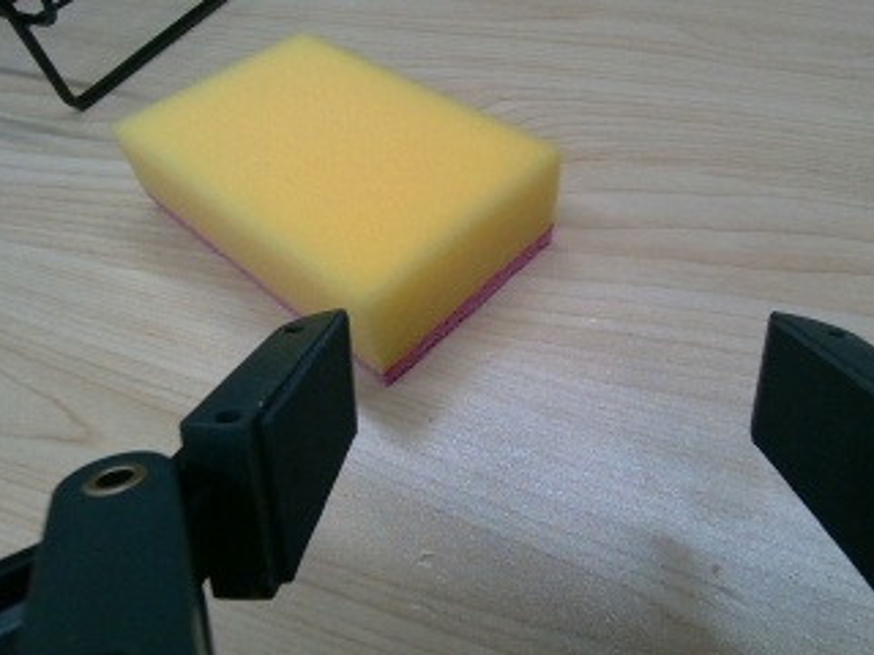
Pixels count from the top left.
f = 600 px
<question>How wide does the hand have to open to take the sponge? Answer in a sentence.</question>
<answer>I'd put it at 2.8 inches.</answer>
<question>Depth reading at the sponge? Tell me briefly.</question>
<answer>Looks like 5.7 inches.</answer>
